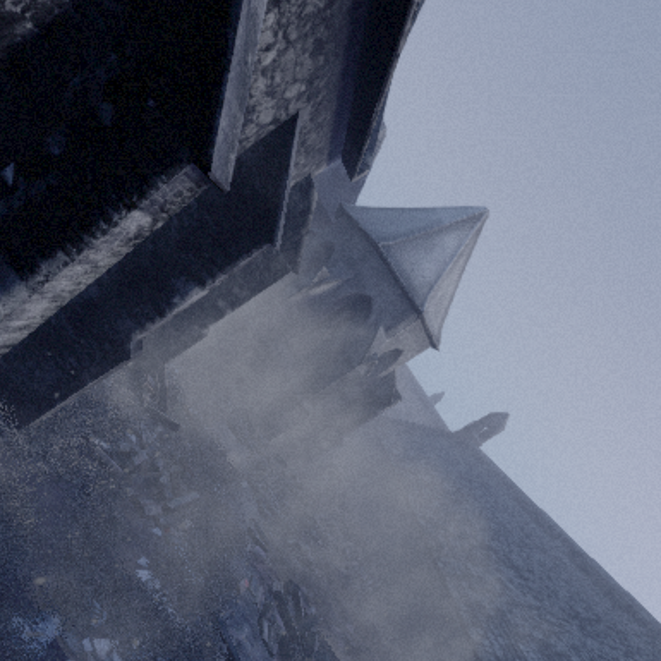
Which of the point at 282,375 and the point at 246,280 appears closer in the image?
the point at 246,280

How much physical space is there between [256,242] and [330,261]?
13009 mm

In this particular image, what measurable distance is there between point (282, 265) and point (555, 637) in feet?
53.6

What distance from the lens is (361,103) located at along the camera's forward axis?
325 inches

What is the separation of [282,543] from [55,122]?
1330 cm

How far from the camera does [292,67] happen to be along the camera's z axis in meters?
5.91

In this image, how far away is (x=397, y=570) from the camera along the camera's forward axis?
2375 centimetres

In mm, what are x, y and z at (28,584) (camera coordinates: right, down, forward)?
(-3580, 3008, 5957)

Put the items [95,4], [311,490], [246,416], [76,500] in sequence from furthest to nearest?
[311,490] → [246,416] → [76,500] → [95,4]

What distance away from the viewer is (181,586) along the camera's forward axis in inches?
336

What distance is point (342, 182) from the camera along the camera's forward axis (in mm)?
25705

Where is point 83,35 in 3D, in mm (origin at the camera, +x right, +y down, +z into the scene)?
(-1314, -1524, 3090)

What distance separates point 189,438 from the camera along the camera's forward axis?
44.0ft

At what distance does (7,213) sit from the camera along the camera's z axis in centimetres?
312

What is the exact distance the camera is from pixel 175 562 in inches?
340

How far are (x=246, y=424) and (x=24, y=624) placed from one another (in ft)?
44.8

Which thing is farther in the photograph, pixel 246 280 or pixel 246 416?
pixel 246 416

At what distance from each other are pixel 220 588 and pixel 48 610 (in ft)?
14.0

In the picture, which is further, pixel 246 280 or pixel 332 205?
pixel 332 205

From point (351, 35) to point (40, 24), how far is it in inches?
153

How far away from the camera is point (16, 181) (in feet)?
10.2

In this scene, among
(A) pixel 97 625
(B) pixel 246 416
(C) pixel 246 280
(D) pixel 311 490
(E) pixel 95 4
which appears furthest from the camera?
(D) pixel 311 490

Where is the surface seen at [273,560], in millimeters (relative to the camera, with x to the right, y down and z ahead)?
(-1497, 6053, 13589)
